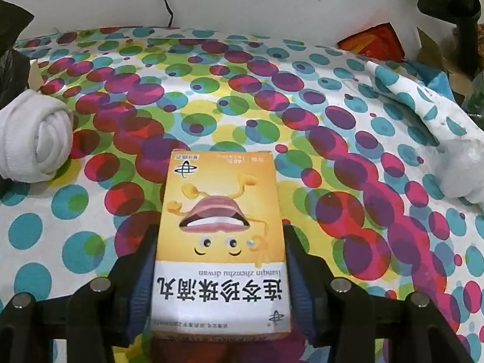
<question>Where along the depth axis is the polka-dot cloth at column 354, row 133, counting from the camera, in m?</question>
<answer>About 0.198 m</answer>
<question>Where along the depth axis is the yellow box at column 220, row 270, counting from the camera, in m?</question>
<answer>About 0.096 m</answer>
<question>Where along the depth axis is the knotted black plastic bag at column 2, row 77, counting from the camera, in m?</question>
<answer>About 0.138 m</answer>
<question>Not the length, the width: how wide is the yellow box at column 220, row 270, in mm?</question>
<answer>About 49 mm</answer>
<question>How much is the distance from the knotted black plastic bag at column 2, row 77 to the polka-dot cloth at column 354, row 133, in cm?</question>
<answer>About 25.9 cm</answer>
